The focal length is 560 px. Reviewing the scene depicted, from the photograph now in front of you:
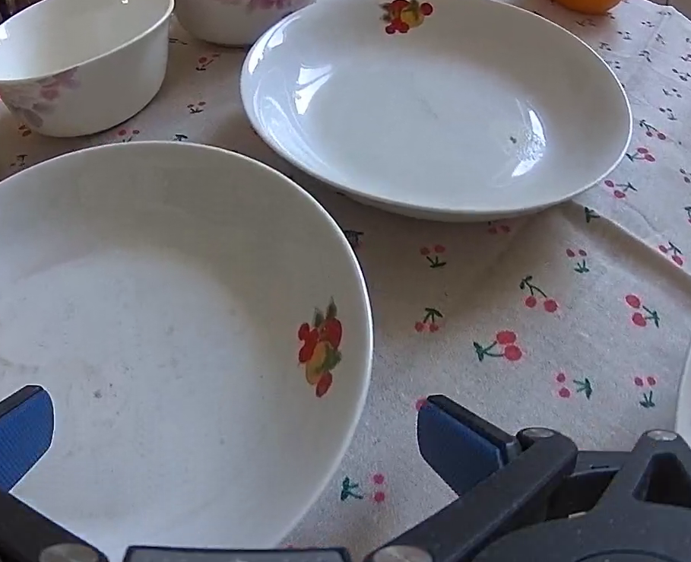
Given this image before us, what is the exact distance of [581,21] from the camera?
35.5 centimetres

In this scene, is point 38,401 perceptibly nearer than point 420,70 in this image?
Yes

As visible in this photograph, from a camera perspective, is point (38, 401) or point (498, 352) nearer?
point (38, 401)

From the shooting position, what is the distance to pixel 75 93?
230 mm

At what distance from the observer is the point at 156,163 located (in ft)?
0.70

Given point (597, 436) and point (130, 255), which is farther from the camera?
point (130, 255)

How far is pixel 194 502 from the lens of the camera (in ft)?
0.51

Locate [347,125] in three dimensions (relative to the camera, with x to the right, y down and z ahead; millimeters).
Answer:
(2, -75, 269)

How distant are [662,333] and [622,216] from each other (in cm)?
6.1

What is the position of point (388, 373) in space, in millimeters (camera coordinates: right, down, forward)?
(15, 31, 189)

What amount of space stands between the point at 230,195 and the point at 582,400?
148mm

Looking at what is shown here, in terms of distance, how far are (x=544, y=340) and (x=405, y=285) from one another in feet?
0.19

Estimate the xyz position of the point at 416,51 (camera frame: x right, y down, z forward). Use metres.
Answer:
(0.044, -0.129, 0.303)

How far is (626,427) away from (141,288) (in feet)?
0.60

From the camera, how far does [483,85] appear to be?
0.960 ft

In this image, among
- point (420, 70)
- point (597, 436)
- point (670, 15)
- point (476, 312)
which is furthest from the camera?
point (670, 15)

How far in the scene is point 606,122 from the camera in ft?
0.77

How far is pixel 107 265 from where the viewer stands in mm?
209

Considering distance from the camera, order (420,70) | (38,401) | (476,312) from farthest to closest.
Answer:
(420,70), (476,312), (38,401)

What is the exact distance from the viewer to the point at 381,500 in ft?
0.53

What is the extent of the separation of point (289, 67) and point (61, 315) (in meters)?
0.16

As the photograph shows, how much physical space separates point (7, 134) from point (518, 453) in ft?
1.01

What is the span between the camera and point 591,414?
18.0 cm
